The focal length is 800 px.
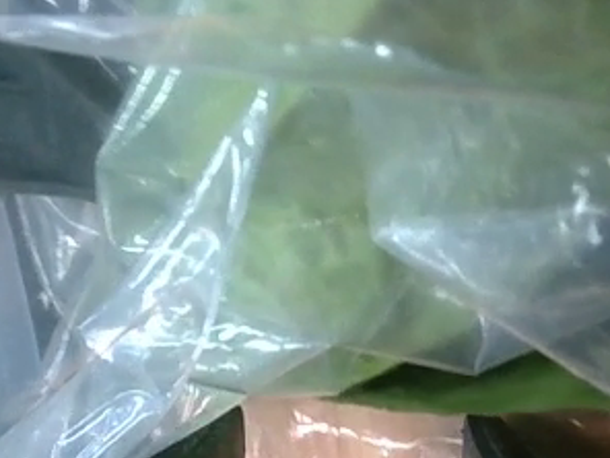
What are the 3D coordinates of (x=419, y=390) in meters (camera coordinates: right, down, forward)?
(0.019, 0.027, 0.131)

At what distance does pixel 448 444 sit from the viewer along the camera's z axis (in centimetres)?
15.7

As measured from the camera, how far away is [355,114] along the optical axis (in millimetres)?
114

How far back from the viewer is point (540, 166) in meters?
0.103

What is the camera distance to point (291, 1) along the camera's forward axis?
0.115 metres

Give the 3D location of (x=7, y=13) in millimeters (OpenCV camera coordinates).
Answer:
(-53, -38, 153)

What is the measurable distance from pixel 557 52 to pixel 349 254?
0.042 m

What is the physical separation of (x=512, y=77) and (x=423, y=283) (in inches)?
1.26

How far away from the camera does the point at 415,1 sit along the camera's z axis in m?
0.103

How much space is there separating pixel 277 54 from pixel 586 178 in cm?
4.7

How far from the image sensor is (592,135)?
98 mm

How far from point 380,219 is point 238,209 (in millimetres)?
26

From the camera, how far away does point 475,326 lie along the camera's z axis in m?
0.115

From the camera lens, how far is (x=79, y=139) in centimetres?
16.3

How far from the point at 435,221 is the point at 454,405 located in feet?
0.110

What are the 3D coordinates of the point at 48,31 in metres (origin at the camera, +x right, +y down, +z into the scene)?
(-0.045, -0.034, 0.150)

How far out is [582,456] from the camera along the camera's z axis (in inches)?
4.94
